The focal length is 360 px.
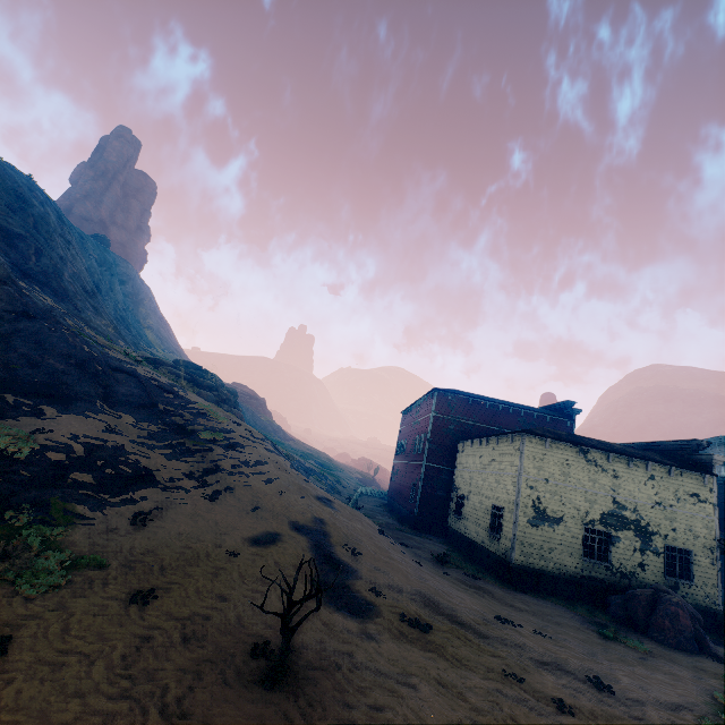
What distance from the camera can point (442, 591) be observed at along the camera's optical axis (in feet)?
41.3

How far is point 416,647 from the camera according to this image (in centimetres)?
848

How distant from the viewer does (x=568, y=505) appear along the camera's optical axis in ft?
57.7

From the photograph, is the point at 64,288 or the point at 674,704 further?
the point at 64,288

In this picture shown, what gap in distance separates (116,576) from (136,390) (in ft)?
41.9

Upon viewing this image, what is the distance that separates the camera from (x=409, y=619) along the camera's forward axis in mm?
9766

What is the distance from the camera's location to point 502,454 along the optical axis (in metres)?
20.1

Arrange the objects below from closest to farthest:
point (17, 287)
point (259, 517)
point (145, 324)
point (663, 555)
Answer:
point (259, 517), point (663, 555), point (17, 287), point (145, 324)

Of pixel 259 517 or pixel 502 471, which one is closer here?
pixel 259 517

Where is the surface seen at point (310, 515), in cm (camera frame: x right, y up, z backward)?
(-216, -644, -1522)

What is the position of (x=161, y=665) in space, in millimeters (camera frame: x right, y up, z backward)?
(-3265, -4921, -5887)

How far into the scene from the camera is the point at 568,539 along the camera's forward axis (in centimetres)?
1719

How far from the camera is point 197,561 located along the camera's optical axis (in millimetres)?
10094

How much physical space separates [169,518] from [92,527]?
215 centimetres

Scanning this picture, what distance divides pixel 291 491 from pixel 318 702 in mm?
11472

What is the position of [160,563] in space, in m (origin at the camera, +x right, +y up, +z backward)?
(-5.33, -5.30, -9.55)

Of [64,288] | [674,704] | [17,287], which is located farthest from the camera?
[64,288]

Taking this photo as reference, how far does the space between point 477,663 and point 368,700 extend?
3.63 meters

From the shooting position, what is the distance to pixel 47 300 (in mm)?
20906

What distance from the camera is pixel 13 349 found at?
16078mm

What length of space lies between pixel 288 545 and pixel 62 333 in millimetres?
16357

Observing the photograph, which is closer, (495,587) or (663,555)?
(495,587)

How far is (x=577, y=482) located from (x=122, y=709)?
19.0 m
